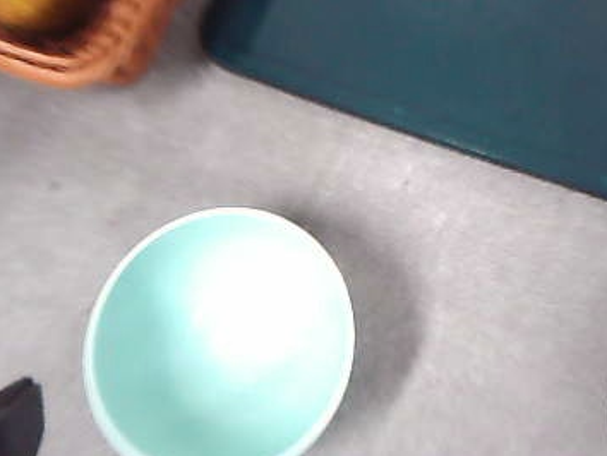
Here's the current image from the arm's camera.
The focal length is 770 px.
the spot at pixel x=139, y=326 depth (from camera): 0.370m.
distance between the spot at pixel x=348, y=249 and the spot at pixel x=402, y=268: 0.029m.
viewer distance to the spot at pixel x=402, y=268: 0.379m.
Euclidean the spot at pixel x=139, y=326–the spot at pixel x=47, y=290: 0.080m.
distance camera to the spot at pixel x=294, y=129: 0.416m.
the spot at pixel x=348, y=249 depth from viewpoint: 0.389m.
